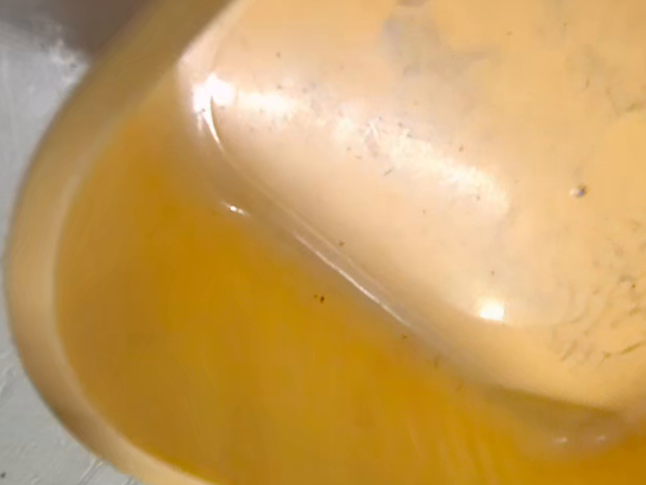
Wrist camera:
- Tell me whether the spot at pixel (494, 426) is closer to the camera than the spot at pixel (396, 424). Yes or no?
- no
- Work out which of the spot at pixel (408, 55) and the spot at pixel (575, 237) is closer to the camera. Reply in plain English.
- Of the spot at pixel (408, 55) and the spot at pixel (575, 237), the one in front from the camera's view is the spot at pixel (408, 55).
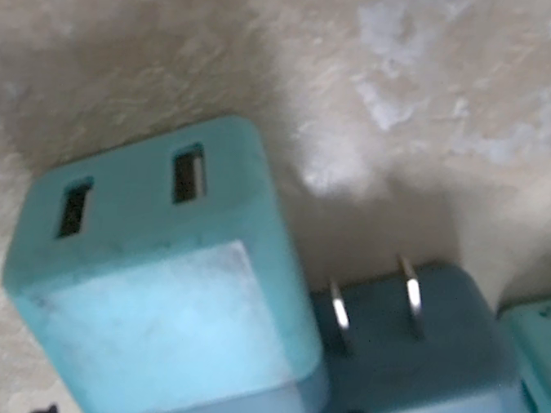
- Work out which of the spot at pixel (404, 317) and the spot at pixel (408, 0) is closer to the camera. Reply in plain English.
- Of the spot at pixel (404, 317) and the spot at pixel (408, 0), the one in front from the camera's view is the spot at pixel (408, 0).
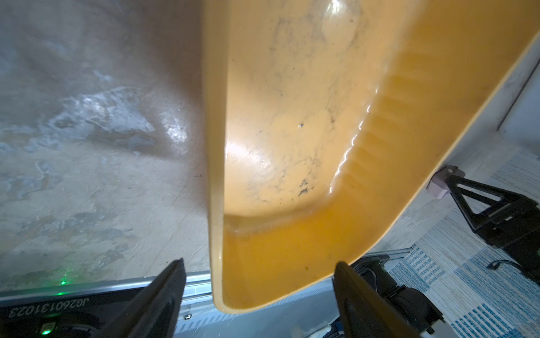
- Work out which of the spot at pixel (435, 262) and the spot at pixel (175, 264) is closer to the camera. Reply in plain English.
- Of the spot at pixel (435, 262) and the spot at pixel (175, 264), the one in front from the camera's view is the spot at pixel (175, 264).
